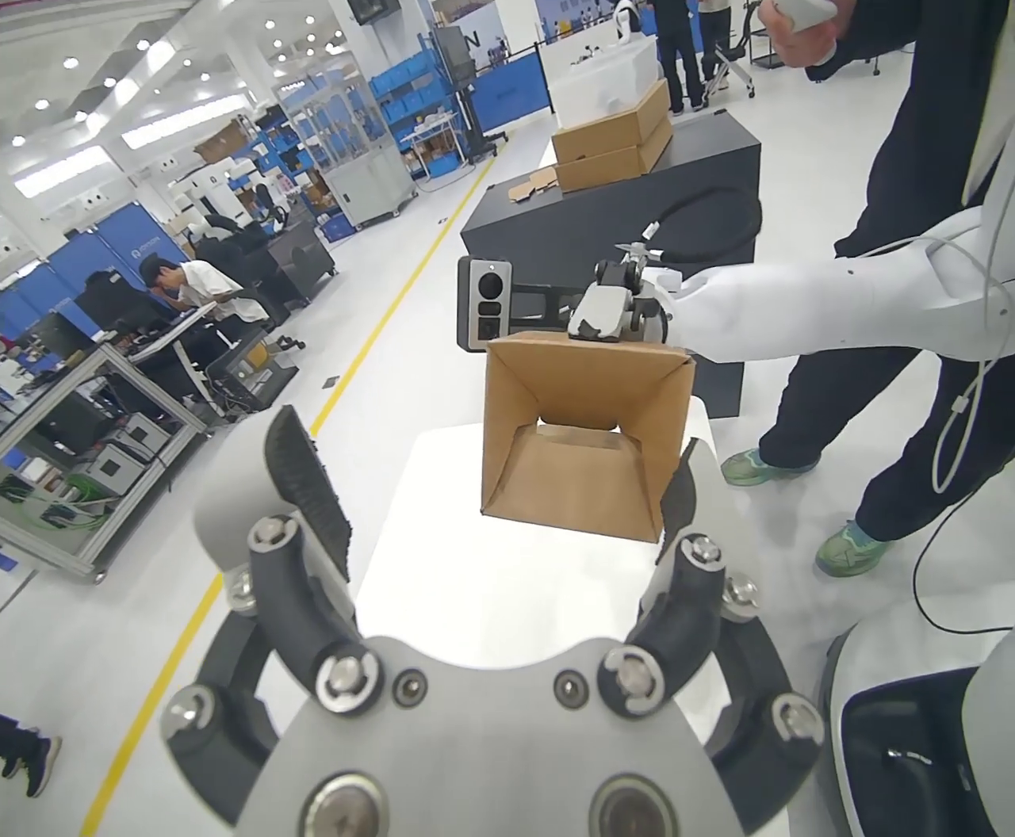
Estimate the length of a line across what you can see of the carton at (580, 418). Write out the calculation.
Physical span ≈ 8.1 cm
Edges: (563, 528), (593, 341)
Span in pixels = √((593 − 563)² + (528 − 341)²) = 189 px
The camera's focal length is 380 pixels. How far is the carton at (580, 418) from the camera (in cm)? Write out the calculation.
Distance from the camera = focal length × physical span ÷ span in pixels = 380 × 8.1 ÷ 189 = 16.3 cm
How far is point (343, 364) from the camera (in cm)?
275.1
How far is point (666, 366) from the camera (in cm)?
14.1
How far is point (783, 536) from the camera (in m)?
1.07
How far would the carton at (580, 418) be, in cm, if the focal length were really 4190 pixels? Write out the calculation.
Distance from the camera = focal length × physical span ÷ span in pixels = 4190 × 8.1 ÷ 189 = 179.6 cm
